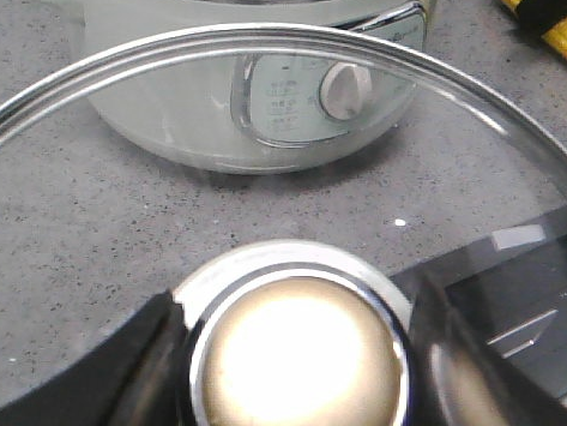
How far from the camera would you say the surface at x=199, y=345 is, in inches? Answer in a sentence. Its depth is about 4.2 inches.
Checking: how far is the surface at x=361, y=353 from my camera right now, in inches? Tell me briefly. Estimated at 4.2 inches.
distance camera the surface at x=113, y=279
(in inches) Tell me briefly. 13.3 inches, roughly.
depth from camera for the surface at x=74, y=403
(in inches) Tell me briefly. Looks like 3.1 inches.
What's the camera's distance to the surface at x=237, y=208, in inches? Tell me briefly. Roughly 14.8 inches.
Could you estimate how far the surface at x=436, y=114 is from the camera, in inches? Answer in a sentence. It's about 17.6 inches away.
